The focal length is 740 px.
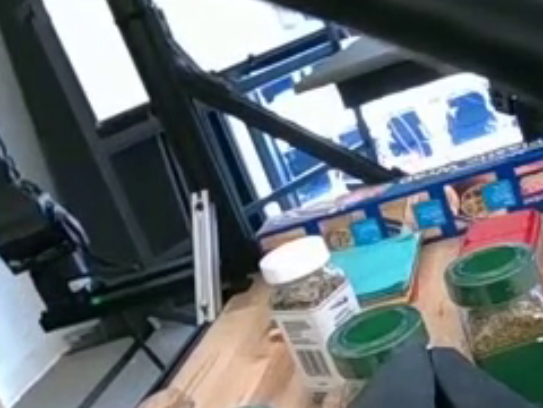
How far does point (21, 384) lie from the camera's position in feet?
8.321

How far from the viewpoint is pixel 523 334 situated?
1.058ft

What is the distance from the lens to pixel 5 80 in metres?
2.901

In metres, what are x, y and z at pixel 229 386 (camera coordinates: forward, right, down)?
(0.584, -0.032, 0.145)

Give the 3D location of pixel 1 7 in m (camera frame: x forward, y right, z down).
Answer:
(2.836, -0.962, -0.701)

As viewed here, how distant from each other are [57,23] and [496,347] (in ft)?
8.999

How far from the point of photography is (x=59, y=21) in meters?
2.827

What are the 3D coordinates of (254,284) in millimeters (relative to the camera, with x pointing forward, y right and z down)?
(797, -16, 87)

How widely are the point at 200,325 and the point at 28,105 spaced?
2383 mm

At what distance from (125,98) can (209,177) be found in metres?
2.129

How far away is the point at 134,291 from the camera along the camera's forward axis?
2.931 ft

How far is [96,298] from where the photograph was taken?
0.905 metres

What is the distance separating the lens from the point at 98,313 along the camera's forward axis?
90.5 centimetres

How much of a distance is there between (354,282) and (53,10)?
2461 mm

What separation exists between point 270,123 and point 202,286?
18.4cm

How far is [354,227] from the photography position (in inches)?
28.30

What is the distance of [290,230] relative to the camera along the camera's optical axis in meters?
0.751
